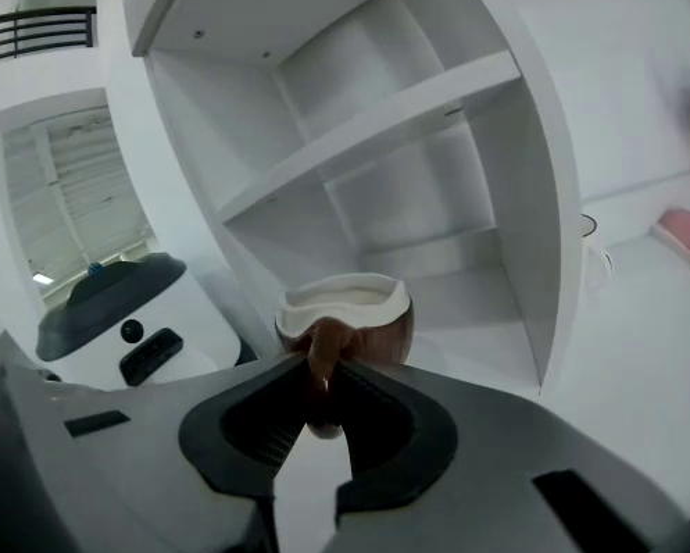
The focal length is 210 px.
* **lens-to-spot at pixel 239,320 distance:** 32.2 inches
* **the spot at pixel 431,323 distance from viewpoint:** 11.3 inches
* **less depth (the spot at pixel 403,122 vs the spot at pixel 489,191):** The spot at pixel 403,122
